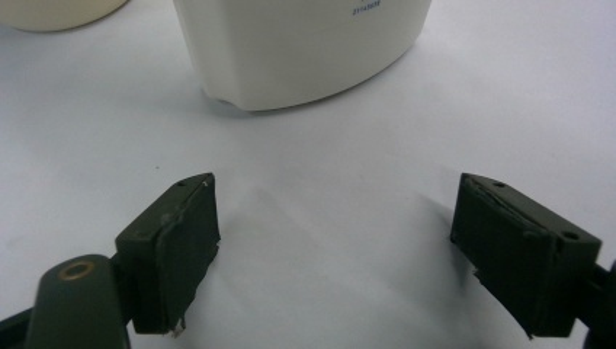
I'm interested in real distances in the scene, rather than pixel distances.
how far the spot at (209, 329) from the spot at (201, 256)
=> roughly 2.8 cm
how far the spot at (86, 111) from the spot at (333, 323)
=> roughly 12.7 cm
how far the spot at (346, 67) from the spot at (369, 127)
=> roughly 2.4 cm
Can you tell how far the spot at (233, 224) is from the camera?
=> roughly 10.6 cm
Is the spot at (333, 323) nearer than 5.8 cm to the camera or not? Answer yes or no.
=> no
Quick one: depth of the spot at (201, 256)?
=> roughly 7.9 cm
